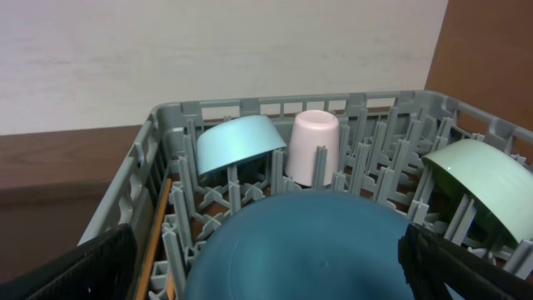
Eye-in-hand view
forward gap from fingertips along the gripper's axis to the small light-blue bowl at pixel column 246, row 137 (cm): 21.0
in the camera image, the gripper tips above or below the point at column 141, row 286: above
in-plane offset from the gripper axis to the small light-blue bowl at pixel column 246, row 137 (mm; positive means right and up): (-21, -43)
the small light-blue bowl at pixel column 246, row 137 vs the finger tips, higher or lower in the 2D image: higher
